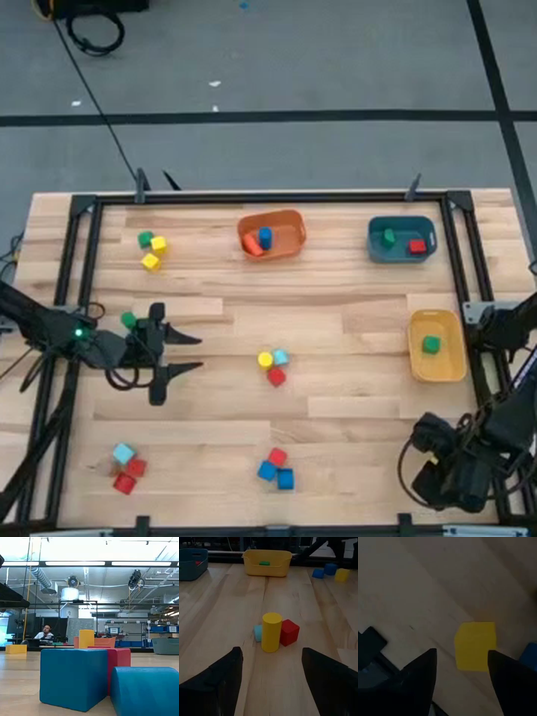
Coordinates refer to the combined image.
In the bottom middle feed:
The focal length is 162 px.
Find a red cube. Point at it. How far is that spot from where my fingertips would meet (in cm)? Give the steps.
Where the fingertips would meet: at (275, 656), depth ≈ 11.0 cm
Red cube: at (289, 632), depth ≈ 25.5 cm
Ahead = object depth - fingertip depth = 25.5 - 11.0 = 14.5 cm
Right of the fingertips ≈ 3.6 cm
Down from the fingertips ≈ -1.2 cm
Total distance = √(ahead² + right² + down²) = √(14.5² + 3.6² + (-1.2)²) = 15.0 cm
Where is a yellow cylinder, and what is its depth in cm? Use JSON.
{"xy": [271, 631], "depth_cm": 23.4}
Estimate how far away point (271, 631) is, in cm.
23.4
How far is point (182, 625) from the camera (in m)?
0.315
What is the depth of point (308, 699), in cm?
20.0
